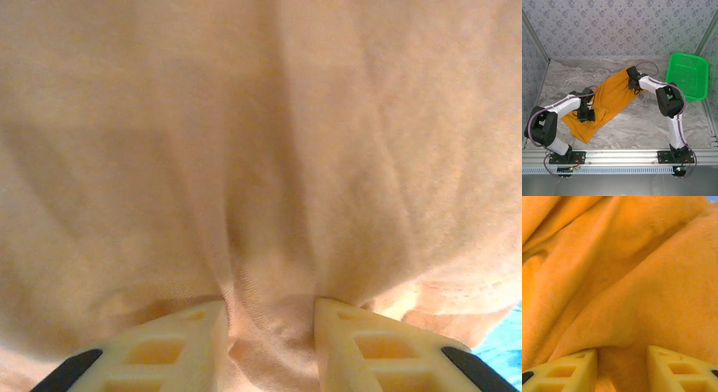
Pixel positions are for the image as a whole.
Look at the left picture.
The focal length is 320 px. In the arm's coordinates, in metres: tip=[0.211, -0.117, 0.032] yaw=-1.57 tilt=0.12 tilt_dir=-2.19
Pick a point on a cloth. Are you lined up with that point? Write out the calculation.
Cloth: pixel (261, 147)
Spot straight below the gripper: (269, 314)
Error right in the picture: about 0.000 m
Error up in the picture: about 0.047 m
Picture right, in the arm's axes = (cos(yaw), sin(yaw)) = (cos(-1.57), sin(-1.57)) = (0.001, -1.000)
Picture up, in the arm's axes = (-sin(yaw), cos(yaw)) = (1.000, 0.001)
Move = error right * picture right + error up * picture up = 0.000 * (0.001, -1.000) + 0.047 * (1.000, 0.001) = (0.047, 0.000) m
Goal = tip + move = (0.211, -0.117) + (0.047, 0.000) = (0.258, -0.117) m
Length of the move = sqrt(0.047^2 + 0.000^2) = 0.047 m
Lined up (within 0.02 m)? 0.047 >= 0.02, so no
